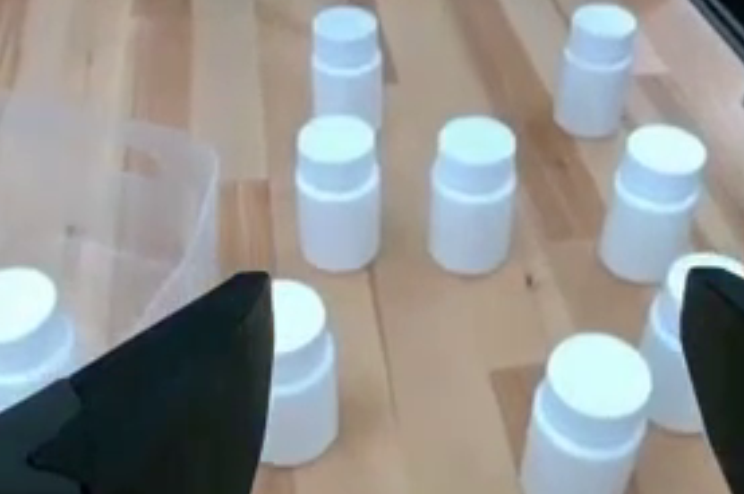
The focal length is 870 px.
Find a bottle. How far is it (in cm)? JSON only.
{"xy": [471, 216], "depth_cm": 40.5}
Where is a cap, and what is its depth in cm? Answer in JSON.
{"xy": [476, 140], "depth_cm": 39.7}
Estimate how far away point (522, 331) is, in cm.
40.0
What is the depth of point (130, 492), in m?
0.064
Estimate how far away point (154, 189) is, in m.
0.432
